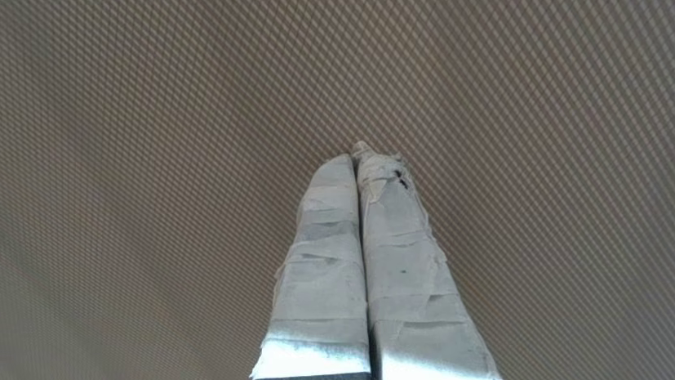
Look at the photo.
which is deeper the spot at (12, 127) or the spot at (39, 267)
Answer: spot at (39, 267)
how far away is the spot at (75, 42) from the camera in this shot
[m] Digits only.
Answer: 0.158
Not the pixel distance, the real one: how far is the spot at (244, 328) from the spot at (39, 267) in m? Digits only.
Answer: 0.091
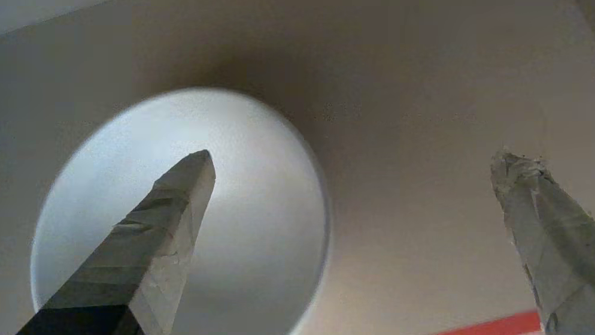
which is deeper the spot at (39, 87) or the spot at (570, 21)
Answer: spot at (39, 87)
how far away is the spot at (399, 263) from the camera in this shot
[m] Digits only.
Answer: 0.187
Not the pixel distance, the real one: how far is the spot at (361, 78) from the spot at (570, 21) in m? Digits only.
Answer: 0.121
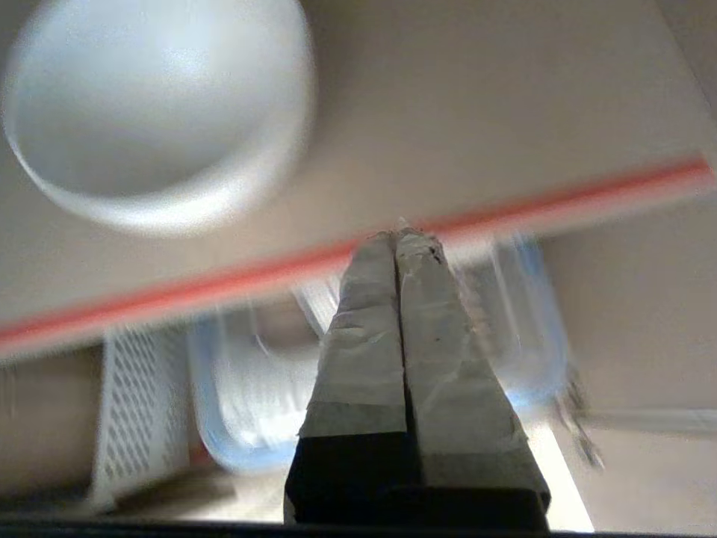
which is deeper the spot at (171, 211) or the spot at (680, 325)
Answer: spot at (680, 325)
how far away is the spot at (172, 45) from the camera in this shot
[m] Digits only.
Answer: 0.226
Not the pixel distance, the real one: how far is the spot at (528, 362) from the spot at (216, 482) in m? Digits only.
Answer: 0.420
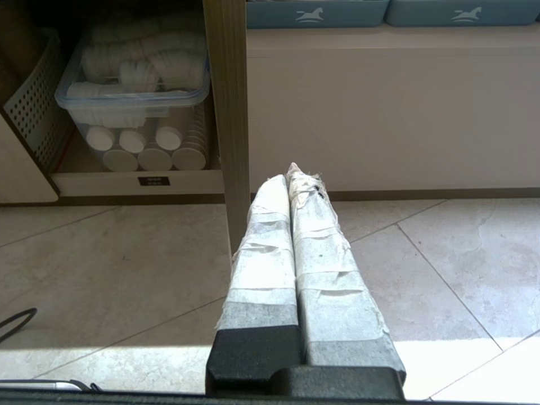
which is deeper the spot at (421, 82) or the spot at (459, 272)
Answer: spot at (459, 272)
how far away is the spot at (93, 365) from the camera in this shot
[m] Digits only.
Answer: 0.674
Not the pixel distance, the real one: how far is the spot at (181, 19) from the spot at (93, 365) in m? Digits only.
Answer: 0.815
